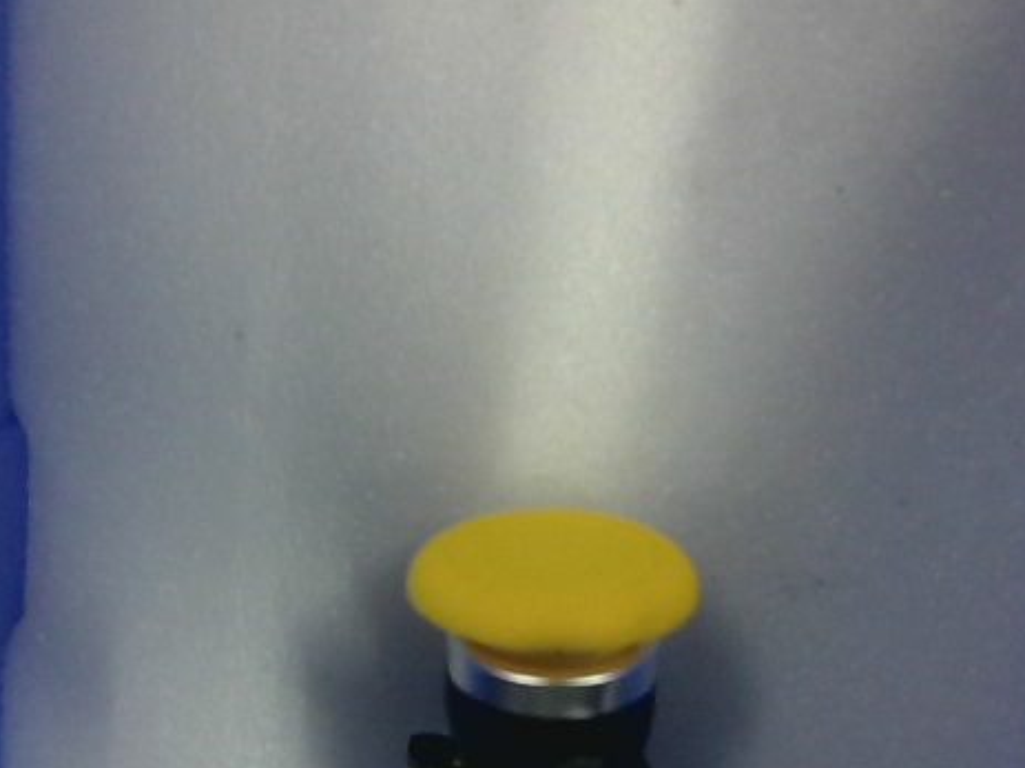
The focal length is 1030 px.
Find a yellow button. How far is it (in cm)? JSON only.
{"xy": [523, 580], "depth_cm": 13.9}
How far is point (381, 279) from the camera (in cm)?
15.1
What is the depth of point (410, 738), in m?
0.16
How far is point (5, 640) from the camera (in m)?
0.17
